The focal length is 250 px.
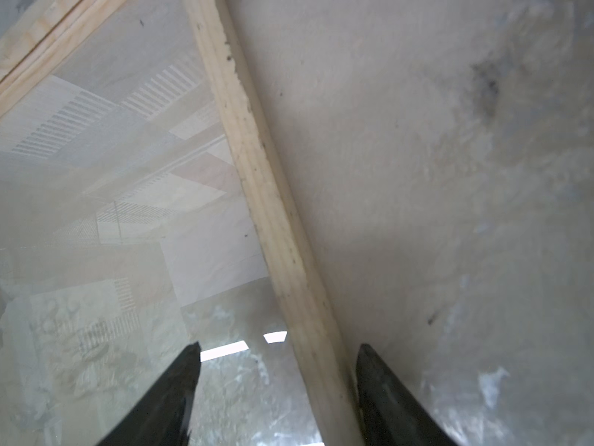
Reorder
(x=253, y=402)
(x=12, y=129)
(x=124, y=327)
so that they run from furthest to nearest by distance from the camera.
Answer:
(x=12, y=129), (x=124, y=327), (x=253, y=402)

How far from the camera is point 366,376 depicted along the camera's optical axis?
86mm

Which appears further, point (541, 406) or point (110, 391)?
point (110, 391)

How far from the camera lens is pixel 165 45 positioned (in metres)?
0.137

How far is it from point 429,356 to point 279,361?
0.197 feet

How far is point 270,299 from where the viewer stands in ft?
0.378

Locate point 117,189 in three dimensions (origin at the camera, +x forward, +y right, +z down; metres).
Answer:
(0.143, -0.109, -0.019)

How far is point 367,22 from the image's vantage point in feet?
0.357

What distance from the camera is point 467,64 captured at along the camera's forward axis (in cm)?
9.9

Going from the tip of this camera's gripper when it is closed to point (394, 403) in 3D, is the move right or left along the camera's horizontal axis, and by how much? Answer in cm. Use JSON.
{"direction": "right", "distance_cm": 3.5}

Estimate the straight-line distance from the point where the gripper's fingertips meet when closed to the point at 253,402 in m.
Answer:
0.037

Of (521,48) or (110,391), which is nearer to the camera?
(521,48)

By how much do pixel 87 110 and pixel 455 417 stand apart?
0.242 m

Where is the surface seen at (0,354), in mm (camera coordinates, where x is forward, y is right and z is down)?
(166, -217, 90)

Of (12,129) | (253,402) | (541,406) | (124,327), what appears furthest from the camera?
(12,129)

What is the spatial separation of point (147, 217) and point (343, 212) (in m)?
0.107

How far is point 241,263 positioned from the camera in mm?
119

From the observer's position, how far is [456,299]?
0.097 metres

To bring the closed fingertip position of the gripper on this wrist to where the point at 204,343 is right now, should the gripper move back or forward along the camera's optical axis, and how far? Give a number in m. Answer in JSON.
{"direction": "forward", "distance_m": 0.029}

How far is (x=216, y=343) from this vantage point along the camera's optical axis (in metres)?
0.121

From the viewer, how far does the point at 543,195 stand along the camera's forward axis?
0.092 meters

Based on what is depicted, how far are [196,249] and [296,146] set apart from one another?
0.070 metres

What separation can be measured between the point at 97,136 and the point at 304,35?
13.7 cm

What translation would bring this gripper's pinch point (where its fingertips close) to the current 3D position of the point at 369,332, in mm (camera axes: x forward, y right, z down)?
(9, 38, -9)

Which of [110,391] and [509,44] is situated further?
[110,391]

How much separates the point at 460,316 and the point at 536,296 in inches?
0.92

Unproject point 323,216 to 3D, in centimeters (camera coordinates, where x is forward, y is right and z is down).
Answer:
(11.0, 1.1, -0.3)
